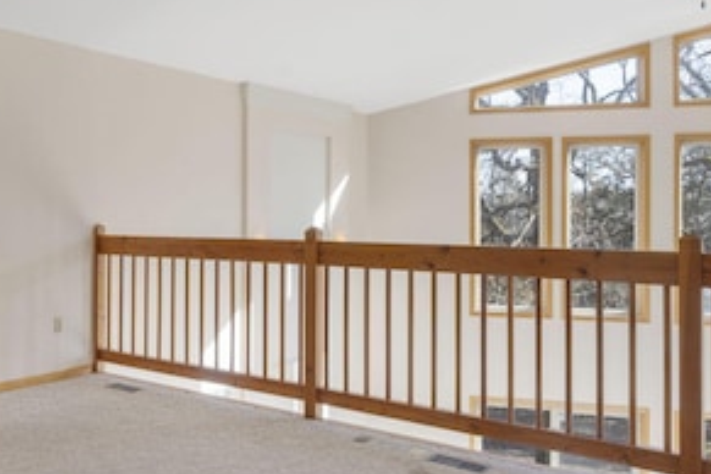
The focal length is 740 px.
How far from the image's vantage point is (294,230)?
7.05m

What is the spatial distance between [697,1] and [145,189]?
16.4ft

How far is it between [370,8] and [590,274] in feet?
9.70

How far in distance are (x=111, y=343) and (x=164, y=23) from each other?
7.33ft

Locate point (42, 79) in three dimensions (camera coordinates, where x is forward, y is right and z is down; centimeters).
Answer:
(439, -200, -101)

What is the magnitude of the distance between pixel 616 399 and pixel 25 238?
588cm

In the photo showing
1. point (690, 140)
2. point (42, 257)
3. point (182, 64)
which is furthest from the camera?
point (690, 140)

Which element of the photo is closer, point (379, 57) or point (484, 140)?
point (379, 57)

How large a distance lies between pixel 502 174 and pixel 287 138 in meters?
2.56

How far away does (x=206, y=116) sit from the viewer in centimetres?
588

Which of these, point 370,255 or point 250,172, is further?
point 250,172

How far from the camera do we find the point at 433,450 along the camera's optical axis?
343 centimetres

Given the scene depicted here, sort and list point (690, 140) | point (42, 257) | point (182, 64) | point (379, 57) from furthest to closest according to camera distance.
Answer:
1. point (690, 140)
2. point (379, 57)
3. point (182, 64)
4. point (42, 257)

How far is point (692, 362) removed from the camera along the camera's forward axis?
3028mm

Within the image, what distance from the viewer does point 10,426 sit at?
3.48m

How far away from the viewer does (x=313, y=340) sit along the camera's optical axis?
3906 mm

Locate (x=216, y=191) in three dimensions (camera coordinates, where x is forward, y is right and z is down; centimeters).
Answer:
(605, -119, -38)

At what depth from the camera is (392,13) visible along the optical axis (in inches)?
218

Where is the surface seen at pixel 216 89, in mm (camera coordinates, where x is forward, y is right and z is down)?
(5973, -1178, -1234)

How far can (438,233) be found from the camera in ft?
27.3

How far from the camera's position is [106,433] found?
11.4 feet

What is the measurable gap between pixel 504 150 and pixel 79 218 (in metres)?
4.99
